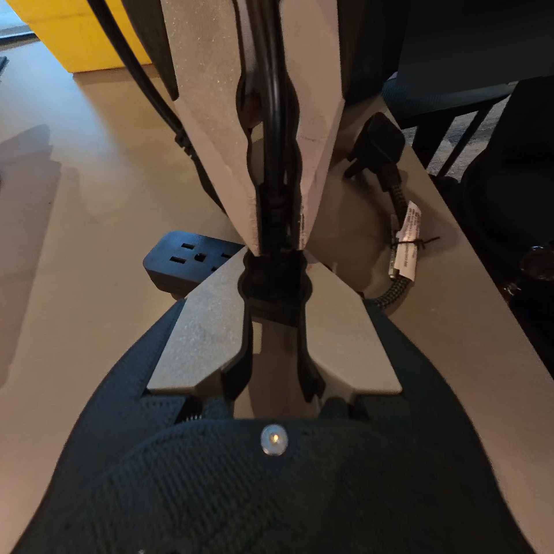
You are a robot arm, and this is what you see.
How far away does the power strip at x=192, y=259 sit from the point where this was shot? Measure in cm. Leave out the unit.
14.9
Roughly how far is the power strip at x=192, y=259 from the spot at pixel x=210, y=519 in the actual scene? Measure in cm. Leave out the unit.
12.9
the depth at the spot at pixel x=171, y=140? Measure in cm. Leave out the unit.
24.1
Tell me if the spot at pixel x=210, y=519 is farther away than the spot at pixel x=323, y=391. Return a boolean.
False
